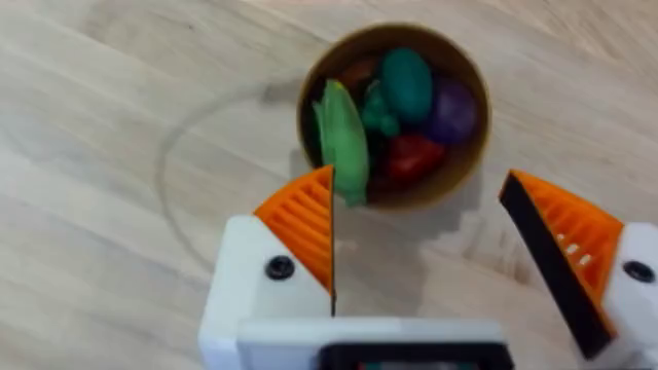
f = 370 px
Q1. Looking at this picture, how long is the vegetable at [342, 141]? Round it. Answer in a sentence.
A1. The estimate for the length of the vegetable at [342, 141] is 4 inches.

Q2. teleop here, will the vegetable at [342, 141] fit between the pads at 1 inch open?
A2. No

Q3. what is distance of the vegetable at [342, 141] to the camera
Round it. Answer in a sentence.
A3. Judging by eye, the vegetable at [342, 141] is 11 inches from the camera.

